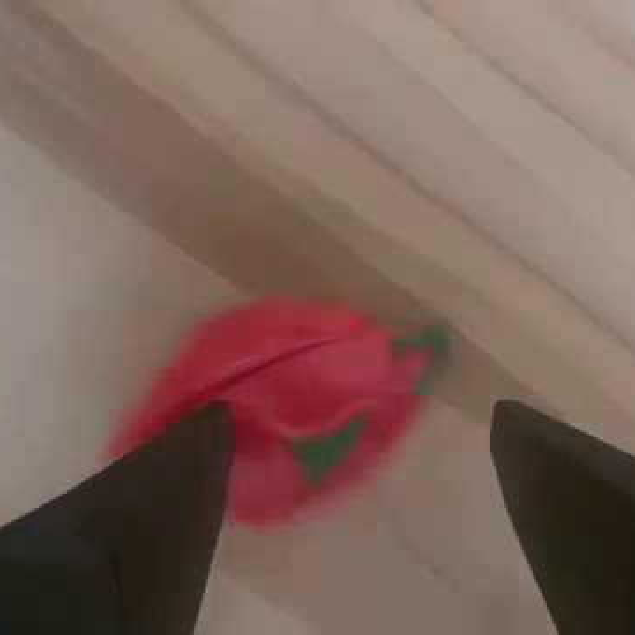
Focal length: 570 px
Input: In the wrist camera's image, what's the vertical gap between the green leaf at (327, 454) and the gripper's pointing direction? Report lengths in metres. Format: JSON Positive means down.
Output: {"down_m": 0.022}
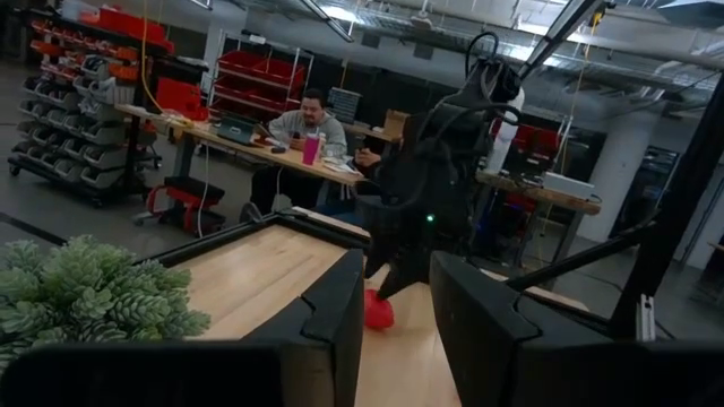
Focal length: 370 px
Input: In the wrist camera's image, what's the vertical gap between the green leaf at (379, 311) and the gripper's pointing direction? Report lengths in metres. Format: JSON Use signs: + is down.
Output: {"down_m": 0.262}
